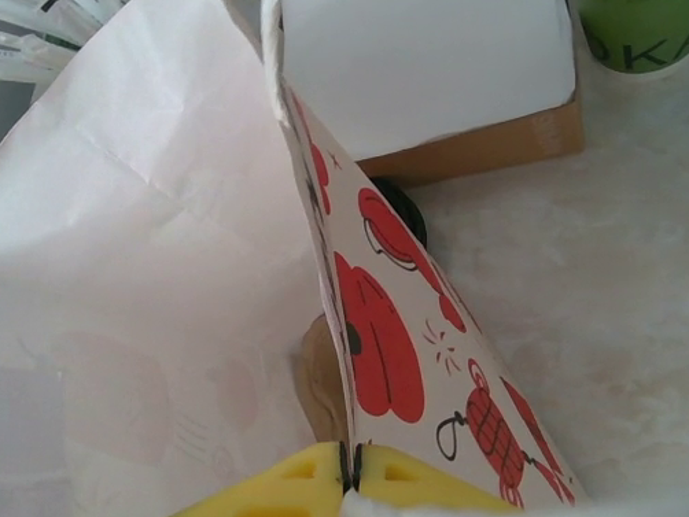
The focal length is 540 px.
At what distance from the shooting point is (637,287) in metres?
0.304

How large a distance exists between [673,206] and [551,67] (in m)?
0.107

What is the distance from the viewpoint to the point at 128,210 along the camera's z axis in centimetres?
17.4

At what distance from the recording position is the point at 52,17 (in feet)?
1.158

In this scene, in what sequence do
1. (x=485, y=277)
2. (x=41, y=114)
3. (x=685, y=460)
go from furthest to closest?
(x=485, y=277) → (x=685, y=460) → (x=41, y=114)

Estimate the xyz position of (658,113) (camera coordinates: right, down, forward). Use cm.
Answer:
(19.1, -8.9, 32.6)

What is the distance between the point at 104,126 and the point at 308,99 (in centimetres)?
26.2

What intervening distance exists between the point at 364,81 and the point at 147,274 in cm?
24.4

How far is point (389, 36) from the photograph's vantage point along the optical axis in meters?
0.385

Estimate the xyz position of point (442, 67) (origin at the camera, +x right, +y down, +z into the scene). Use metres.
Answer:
(0.064, -0.125, 0.356)

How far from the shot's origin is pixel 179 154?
0.163 meters

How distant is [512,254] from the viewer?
1.125 ft

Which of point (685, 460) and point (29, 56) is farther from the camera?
point (29, 56)

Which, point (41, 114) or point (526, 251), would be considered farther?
point (526, 251)

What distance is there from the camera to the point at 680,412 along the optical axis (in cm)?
27.6

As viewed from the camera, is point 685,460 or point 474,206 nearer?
point 685,460

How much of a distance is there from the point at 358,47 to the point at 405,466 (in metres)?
0.364

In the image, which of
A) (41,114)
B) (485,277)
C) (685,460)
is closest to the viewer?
(41,114)

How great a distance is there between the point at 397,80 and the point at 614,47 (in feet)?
0.439

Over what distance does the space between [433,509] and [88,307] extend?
0.536 feet

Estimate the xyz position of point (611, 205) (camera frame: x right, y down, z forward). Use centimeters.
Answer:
(16.1, -3.2, 32.4)

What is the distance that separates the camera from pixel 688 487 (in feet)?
0.870

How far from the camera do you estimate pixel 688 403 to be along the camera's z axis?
0.276m
